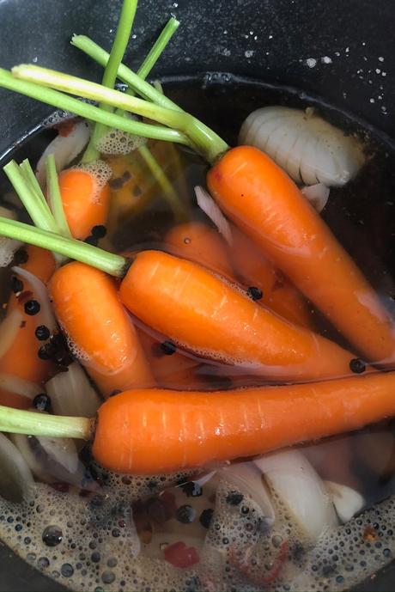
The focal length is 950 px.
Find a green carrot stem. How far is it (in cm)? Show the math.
Position in the image: (129, 104)
Edges: (15, 66), (227, 145)
Span in the image = sqrt((227 - 15)^2 + (145 - 66)^2) = 226 px
Physical span ≈ 8.8 cm
Depth = focal length * physical span / span in the image = 950 * 8.8 / 226 = 37.0 cm
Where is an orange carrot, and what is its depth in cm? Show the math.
Position in the image: (224, 321)
Edges: (126, 275), (344, 375)
Span in the image = sqrt((344 - 126)^2 + (375 - 275)^2) = 240 px
Physical span ≈ 9.5 cm
Depth = focal length * physical span / span in the image = 950 * 9.5 / 240 = 37.6 cm
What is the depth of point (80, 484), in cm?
36.4
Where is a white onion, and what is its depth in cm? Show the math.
Position in the image: (304, 145)
Edges: (246, 119), (359, 168)
Span in the image = sqrt((359 - 246)^2 + (168 - 119)^2) = 123 px
Physical span ≈ 5.5 cm
Depth = focal length * physical span / span in the image = 950 * 5.5 / 123 = 42.5 cm
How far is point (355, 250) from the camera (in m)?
0.411
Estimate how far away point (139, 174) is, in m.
0.424
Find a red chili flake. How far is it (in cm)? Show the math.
Position in the image: (181, 555)
Edges: (163, 552), (199, 558)
Span in the image = sqrt((199 - 163)^2 + (558 - 552)^2) = 36 px
Physical span ≈ 1.4 cm
Depth = focal length * physical span / span in the image = 950 * 1.4 / 36 = 36.9 cm
